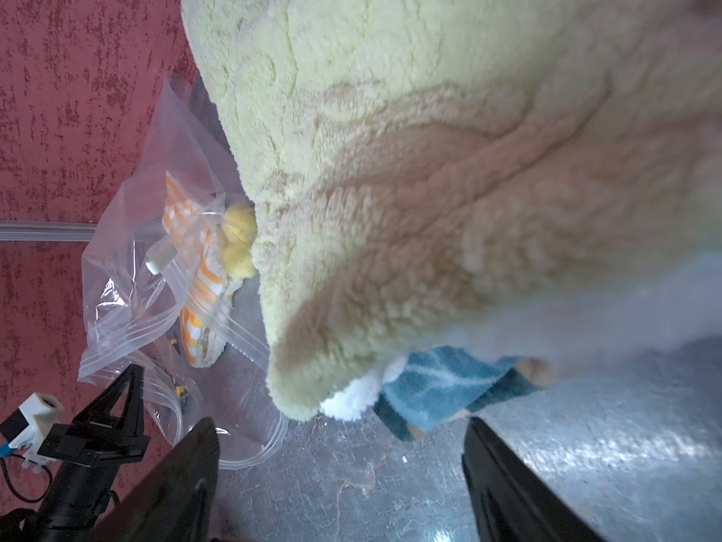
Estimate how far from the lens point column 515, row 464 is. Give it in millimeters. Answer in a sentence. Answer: Point column 515, row 464 lies at roughly 77 millimeters from the camera.
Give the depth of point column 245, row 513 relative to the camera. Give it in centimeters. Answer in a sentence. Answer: In this image, the depth of point column 245, row 513 is roughly 46.0 centimeters.
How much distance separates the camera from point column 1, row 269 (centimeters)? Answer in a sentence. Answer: In this image, the depth of point column 1, row 269 is roughly 64.5 centimeters.
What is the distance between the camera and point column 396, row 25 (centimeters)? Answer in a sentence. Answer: From the lens, point column 396, row 25 is about 13.1 centimeters away.
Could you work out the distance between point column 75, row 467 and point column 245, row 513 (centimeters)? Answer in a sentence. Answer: The direct distance between point column 75, row 467 and point column 245, row 513 works out to 24.8 centimeters.
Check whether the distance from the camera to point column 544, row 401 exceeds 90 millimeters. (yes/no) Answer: yes
